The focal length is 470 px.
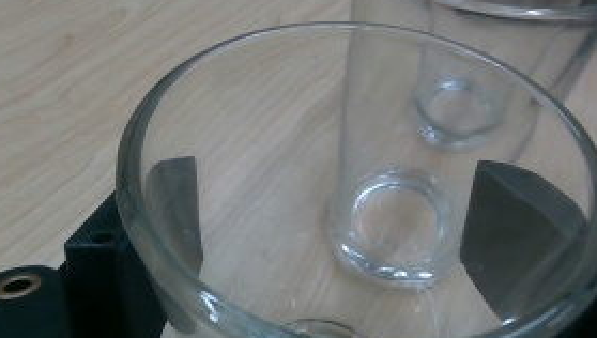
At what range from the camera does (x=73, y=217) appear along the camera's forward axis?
0.185 meters

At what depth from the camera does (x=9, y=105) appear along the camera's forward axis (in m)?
0.232

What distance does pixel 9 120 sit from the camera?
0.225 m

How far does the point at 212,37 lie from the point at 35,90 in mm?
105

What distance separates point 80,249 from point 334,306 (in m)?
0.099

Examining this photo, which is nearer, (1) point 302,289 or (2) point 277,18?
(1) point 302,289

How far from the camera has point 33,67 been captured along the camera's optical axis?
0.841 feet

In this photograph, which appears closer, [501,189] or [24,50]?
[501,189]

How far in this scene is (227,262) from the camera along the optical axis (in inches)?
5.06

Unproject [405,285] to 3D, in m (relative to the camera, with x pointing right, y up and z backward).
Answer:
(0.034, -0.037, -0.149)

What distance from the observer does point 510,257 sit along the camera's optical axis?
89 millimetres

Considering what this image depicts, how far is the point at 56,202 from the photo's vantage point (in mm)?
190

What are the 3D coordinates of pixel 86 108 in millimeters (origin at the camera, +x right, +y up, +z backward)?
(-108, 31, -233)

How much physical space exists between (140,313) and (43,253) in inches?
4.75

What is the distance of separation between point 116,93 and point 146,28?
66mm

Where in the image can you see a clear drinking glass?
(364, 240)

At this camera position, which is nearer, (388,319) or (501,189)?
(501,189)

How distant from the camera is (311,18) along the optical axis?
0.309 m
